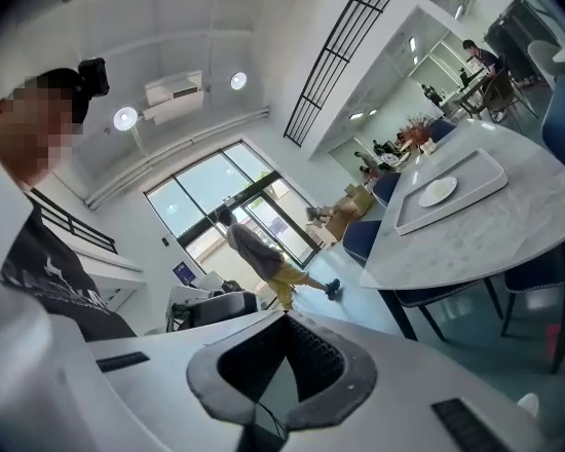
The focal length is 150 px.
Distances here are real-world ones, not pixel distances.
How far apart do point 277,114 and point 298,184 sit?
269.9 cm

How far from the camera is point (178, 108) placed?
306.6 cm

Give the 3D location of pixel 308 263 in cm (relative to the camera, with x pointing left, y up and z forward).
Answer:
(-71.8, -102.5, 412.9)

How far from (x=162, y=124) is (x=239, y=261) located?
4.129 meters

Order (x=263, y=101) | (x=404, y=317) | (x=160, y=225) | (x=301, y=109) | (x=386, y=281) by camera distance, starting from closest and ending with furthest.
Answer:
(x=386, y=281)
(x=404, y=317)
(x=160, y=225)
(x=301, y=109)
(x=263, y=101)

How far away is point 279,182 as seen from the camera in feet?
15.804

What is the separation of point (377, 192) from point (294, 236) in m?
3.328

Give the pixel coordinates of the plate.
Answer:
[436,190]

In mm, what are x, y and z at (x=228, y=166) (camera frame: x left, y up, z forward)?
(1612, 1777, 4407)

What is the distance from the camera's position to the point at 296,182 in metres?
4.728

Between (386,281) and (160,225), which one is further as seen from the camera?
(160,225)

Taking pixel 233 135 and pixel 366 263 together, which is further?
pixel 233 135

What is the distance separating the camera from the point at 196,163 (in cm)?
412.5

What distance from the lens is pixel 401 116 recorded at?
3.939m

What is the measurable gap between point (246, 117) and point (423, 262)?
5.918m

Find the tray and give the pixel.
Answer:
(475, 181)

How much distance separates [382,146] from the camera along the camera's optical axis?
16.204 feet

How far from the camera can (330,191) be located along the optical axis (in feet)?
16.156

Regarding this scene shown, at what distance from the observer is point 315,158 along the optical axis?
17.218 feet
